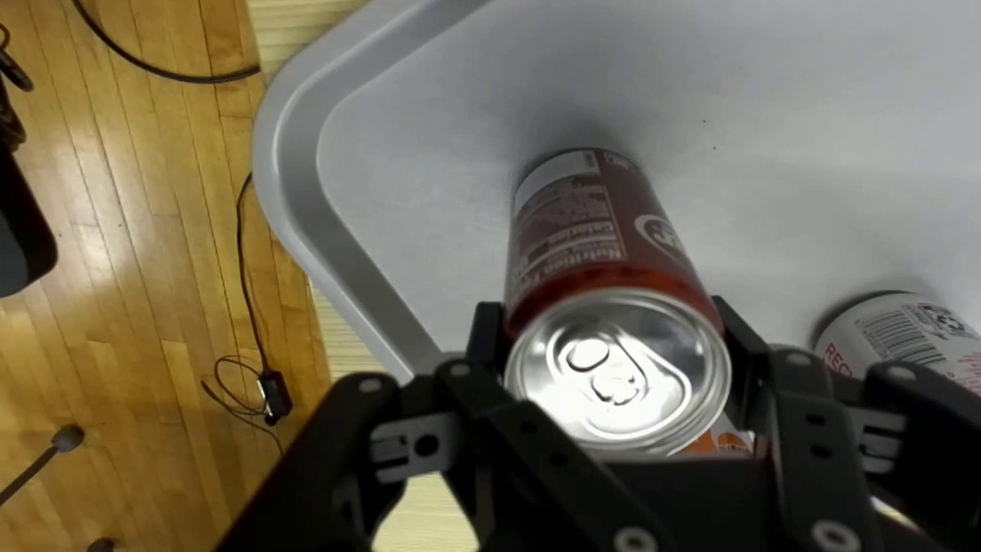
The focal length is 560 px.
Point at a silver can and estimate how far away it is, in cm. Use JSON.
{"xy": [618, 363], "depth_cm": 13.6}
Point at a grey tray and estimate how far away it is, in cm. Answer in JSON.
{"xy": [792, 110], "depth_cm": 19.9}
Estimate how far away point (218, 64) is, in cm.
92.3
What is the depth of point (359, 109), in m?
0.21
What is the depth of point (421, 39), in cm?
18.9
